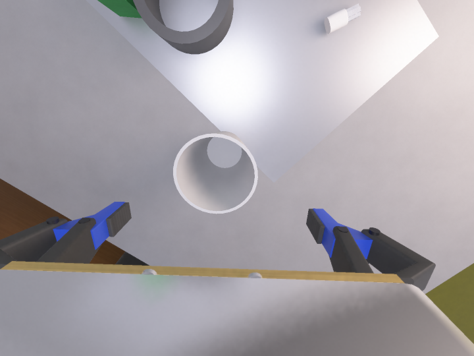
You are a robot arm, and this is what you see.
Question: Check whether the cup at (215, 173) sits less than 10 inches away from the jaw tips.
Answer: yes

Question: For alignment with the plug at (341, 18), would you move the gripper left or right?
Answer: right

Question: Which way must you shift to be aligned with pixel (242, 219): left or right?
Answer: right

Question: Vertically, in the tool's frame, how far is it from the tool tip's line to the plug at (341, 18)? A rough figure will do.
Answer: up 6 inches

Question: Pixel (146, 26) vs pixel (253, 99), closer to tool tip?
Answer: pixel (253, 99)

